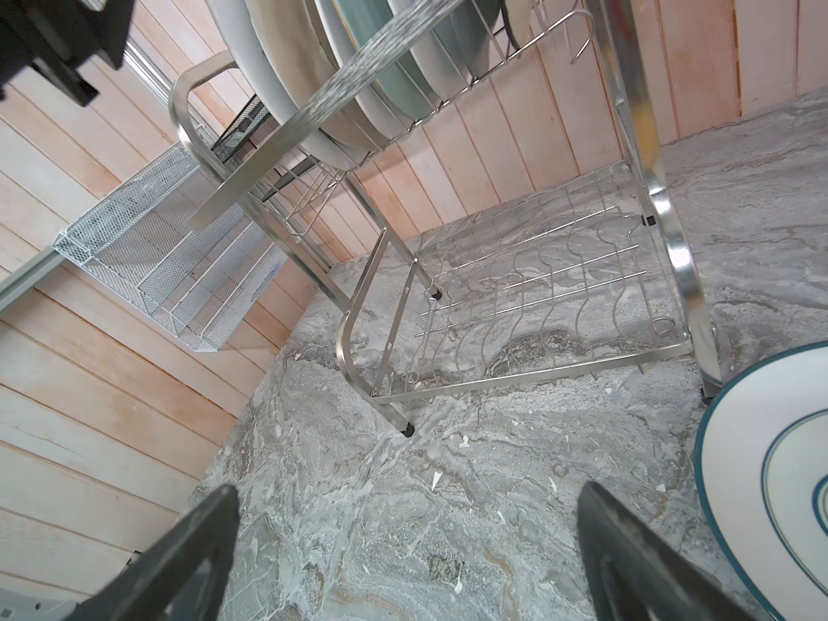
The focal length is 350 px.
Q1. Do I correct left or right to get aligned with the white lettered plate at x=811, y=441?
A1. That's right.

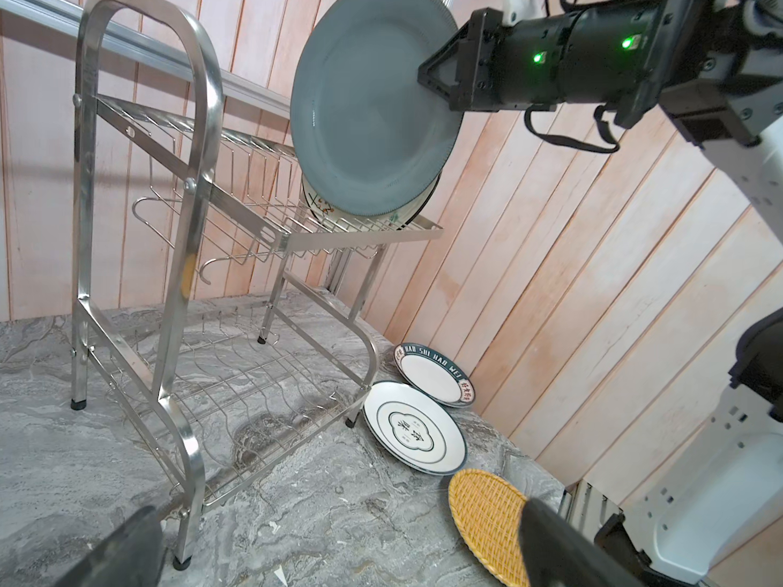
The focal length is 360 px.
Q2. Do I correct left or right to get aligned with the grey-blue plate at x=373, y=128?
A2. That's right.

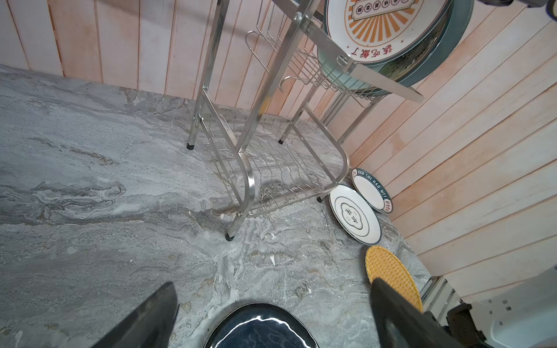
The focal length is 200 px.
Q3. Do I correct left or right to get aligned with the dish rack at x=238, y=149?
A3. That's left.

